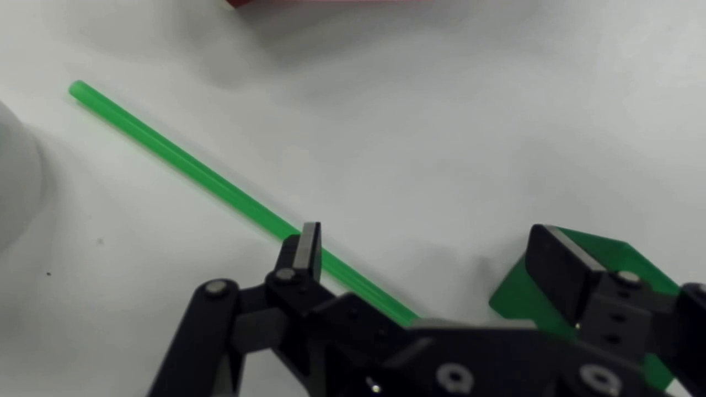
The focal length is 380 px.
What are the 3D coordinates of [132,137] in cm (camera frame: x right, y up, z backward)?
(-9.5, 2.7, -16.8)

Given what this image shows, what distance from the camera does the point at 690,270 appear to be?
0.629 ft

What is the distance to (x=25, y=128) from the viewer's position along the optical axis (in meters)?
0.158

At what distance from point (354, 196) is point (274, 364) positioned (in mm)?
90

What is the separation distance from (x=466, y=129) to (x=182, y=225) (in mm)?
141

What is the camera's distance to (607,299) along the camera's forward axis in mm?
97

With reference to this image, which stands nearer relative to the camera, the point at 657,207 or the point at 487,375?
the point at 487,375

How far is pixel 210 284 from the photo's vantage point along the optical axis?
10.8 cm

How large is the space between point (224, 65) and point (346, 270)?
109mm

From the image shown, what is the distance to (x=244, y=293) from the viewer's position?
11.4 cm

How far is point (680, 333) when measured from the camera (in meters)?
0.108

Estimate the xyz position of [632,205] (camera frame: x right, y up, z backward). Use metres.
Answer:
(0.142, -0.004, -0.188)

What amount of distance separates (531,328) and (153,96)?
0.561 feet

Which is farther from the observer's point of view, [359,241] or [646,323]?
[359,241]

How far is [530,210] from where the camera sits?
18.5 cm

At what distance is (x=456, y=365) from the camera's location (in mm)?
71

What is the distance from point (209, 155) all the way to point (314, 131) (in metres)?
0.049

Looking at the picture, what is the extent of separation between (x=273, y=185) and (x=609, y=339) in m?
0.135

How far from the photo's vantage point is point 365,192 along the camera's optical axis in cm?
17.9

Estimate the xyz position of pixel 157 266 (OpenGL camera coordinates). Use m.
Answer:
(-0.088, -0.032, -0.174)

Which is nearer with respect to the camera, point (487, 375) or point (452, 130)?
point (487, 375)
